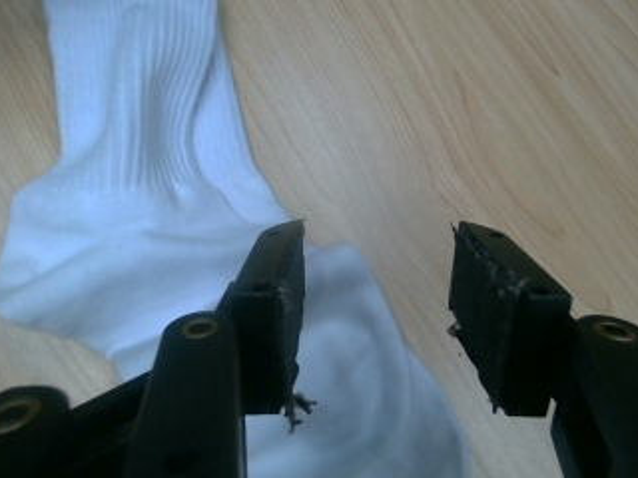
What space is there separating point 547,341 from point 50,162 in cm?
18.7

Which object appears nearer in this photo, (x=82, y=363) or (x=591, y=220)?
(x=82, y=363)

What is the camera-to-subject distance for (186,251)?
0.539 feet

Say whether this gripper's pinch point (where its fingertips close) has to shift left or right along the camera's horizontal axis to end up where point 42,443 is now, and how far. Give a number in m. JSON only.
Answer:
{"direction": "left", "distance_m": 0.046}

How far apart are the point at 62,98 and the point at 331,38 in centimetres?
12.4

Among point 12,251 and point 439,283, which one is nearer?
point 12,251

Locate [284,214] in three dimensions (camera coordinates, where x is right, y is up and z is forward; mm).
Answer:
(-15, 11, 186)

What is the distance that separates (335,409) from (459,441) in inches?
2.08

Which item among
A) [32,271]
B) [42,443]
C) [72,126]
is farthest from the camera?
[72,126]

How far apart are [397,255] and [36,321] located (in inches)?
5.44

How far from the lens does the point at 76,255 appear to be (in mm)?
150

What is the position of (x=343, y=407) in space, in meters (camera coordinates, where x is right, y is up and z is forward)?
(0.010, -0.065, 0.166)

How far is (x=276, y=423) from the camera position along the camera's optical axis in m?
0.162

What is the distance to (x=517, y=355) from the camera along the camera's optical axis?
7.2 cm

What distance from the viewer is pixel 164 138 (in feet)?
0.599

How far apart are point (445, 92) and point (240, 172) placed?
114mm

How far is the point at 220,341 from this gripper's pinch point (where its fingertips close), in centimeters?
5.3

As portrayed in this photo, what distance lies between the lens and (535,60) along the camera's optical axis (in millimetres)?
235

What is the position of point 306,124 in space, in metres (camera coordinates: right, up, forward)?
(-0.006, 0.053, 0.201)

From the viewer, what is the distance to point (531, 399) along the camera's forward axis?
0.242 ft

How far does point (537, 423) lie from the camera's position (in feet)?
0.596

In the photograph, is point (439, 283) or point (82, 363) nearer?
point (82, 363)

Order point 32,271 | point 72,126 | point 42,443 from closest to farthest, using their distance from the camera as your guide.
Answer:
point 42,443 → point 32,271 → point 72,126

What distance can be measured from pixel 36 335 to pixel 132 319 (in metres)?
0.036

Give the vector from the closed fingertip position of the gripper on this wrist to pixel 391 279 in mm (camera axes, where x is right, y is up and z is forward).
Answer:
(19, -11, 76)

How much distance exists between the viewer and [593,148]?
22.5cm

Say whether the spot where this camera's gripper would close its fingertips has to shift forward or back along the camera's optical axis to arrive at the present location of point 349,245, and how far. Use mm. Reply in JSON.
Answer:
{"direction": "forward", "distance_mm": 76}
